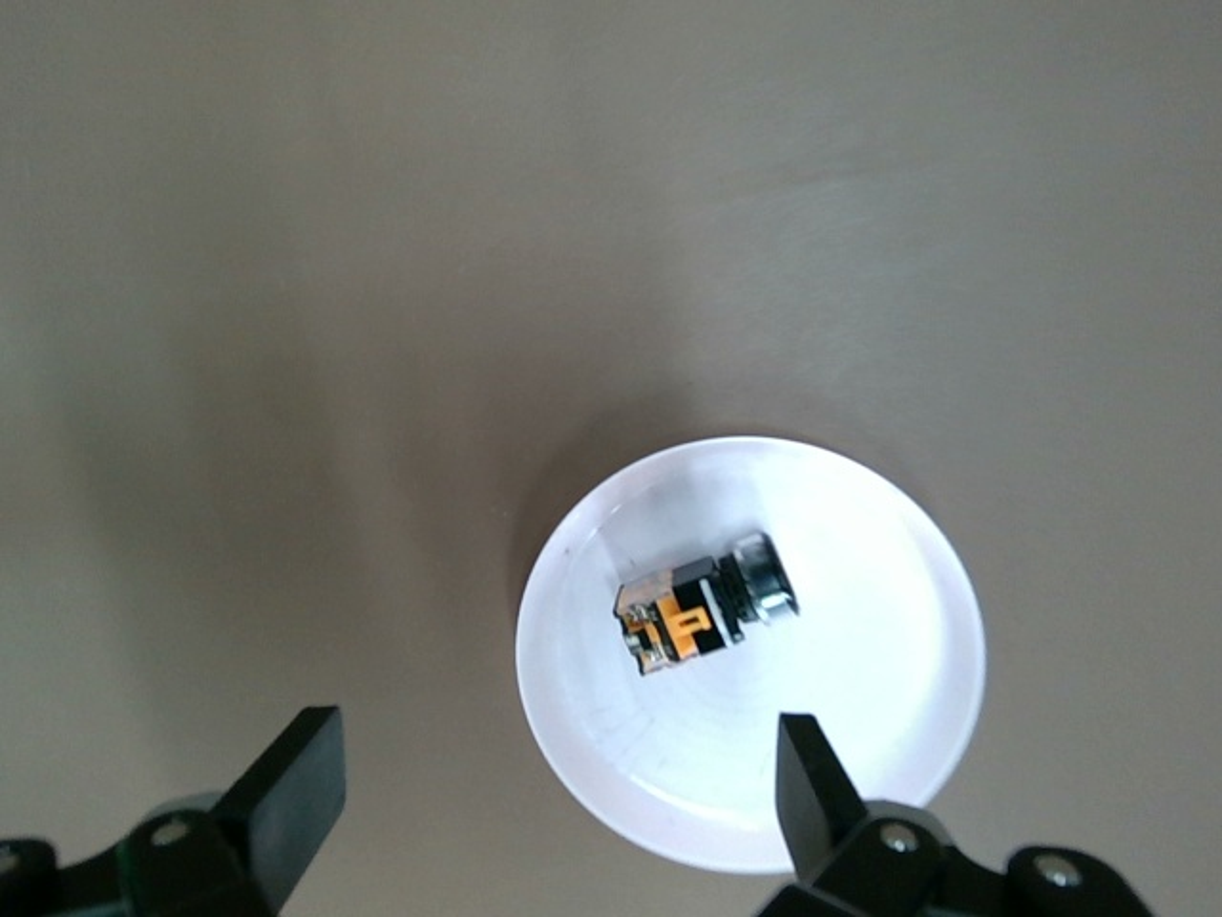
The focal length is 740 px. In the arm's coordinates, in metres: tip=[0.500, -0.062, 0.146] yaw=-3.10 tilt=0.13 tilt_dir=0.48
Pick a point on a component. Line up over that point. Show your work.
Component: pixel (684, 612)
Spot straight below the gripper: (625, 547)
Error right in the picture ≈ 0.024 m
Error up in the picture ≈ -0.015 m
Picture right, in the arm's axes = (cos(yaw), sin(yaw)) = (cos(-3.10), sin(-3.10)) = (-0.999, -0.042)
Picture up, in the arm's axes = (-sin(yaw), cos(yaw)) = (0.042, -0.999)
Move = error right * picture right + error up * picture up = 0.024 * (-0.999, -0.042) + (-0.015) * (0.042, -0.999) = (-0.025, 0.014) m
New position = tip + move = (0.500, -0.062) + (-0.025, 0.014) = (0.475, -0.048) m
Distance to move = sqrt((-0.025)^2 + 0.014^2) = 0.029 m
Lined up before the move (within 0.02 m)? 0.029 >= 0.02, so no
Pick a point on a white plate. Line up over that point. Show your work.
White plate: pixel (669, 753)
Spot straight below the gripper: (625, 547)
Error right in the picture ≈ 0.017 m
Error up in the picture ≈ -0.092 m
Picture right, in the arm's axes = (cos(yaw), sin(yaw)) = (cos(-3.10), sin(-3.10)) = (-0.999, -0.042)
Picture up, in the arm's axes = (-sin(yaw), cos(yaw)) = (0.042, -0.999)
Move = error right * picture right + error up * picture up = 0.017 * (-0.999, -0.042) + (-0.092) * (0.042, -0.999) = (-0.021, 0.091) m
New position = tip + move = (0.500, -0.062) + (-0.021, 0.091) = (0.479, 0.029) m
Distance to move = sqrt((-0.021)^2 + 0.091^2) = 0.093 m
Lined up before the move (within 0.02 m)? 0.093 >= 0.02, so no
